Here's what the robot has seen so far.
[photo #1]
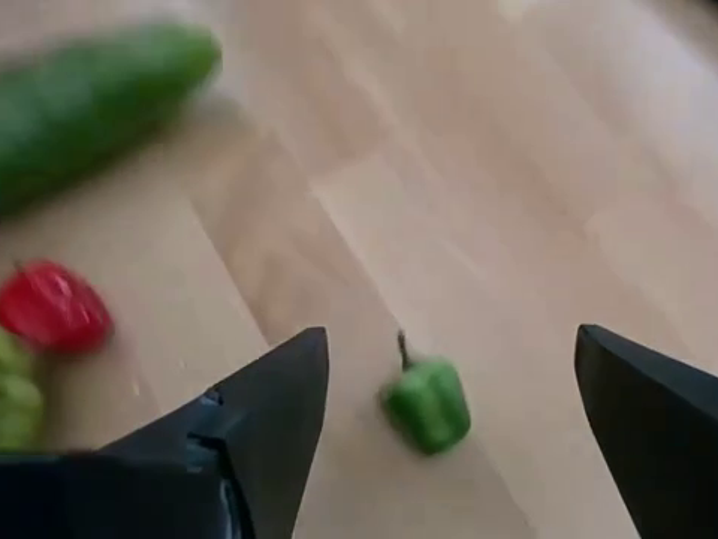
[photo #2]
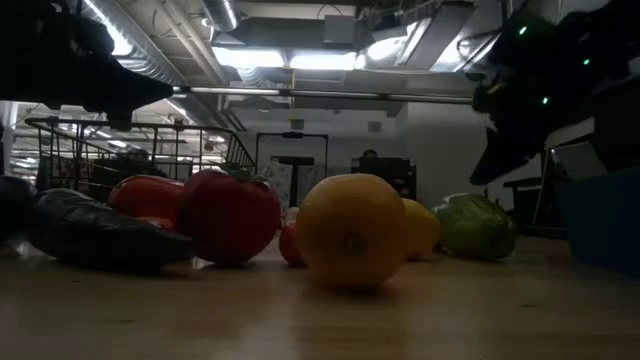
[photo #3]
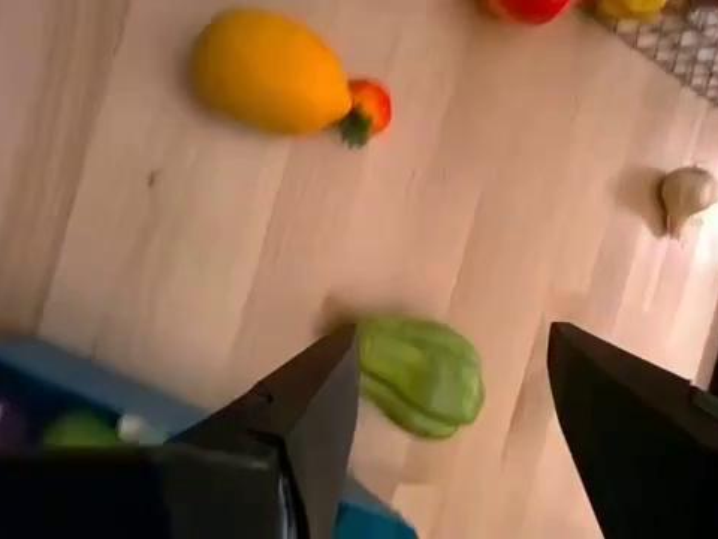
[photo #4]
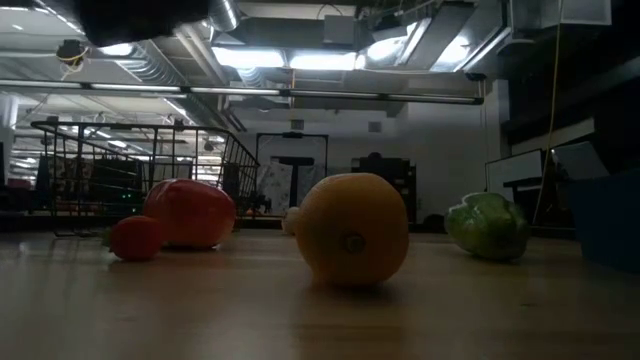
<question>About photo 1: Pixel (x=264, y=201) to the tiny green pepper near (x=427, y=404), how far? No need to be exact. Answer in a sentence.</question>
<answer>The real-world distance between pixel (x=264, y=201) and the tiny green pepper near (x=427, y=404) is approximately 11 cm.</answer>
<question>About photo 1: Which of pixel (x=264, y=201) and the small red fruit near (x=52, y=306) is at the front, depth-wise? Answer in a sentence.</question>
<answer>Of pixel (x=264, y=201) and the small red fruit near (x=52, y=306), nearest the camera position is the small red fruit near (x=52, y=306).</answer>
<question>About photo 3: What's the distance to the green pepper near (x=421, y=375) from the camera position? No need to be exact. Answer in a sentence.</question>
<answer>The green pepper near (x=421, y=375) is at a depth of 29 cm.</answer>
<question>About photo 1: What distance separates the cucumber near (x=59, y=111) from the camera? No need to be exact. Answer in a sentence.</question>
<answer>The range from the camera to the cucumber near (x=59, y=111) is 20 cm.</answer>
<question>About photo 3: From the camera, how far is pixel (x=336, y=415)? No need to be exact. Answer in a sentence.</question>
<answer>The camera's distance to pixel (x=336, y=415) comes out to 9 cm.</answer>
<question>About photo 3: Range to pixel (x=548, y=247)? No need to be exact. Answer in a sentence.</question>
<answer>The camera's distance to pixel (x=548, y=247) comes out to 38 cm.</answer>
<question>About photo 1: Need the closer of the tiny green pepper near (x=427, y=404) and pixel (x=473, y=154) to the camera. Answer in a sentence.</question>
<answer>For the tiny green pepper near (x=427, y=404) versus pixel (x=473, y=154), closer to the camera is the tiny green pepper near (x=427, y=404).</answer>
